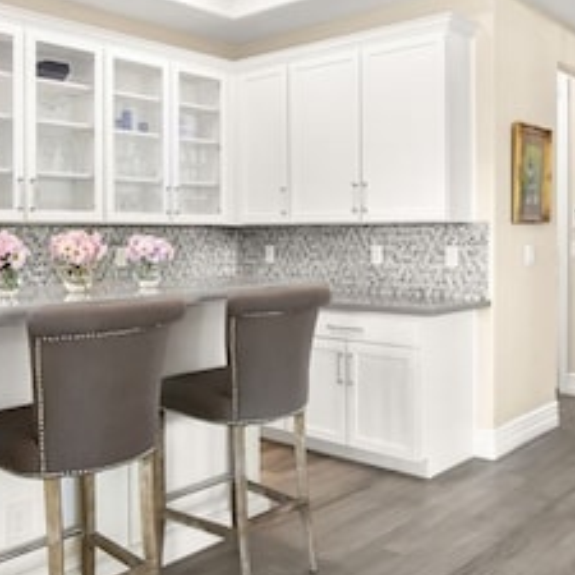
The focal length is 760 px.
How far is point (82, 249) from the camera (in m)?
3.000
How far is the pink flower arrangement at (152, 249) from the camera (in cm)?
332.4
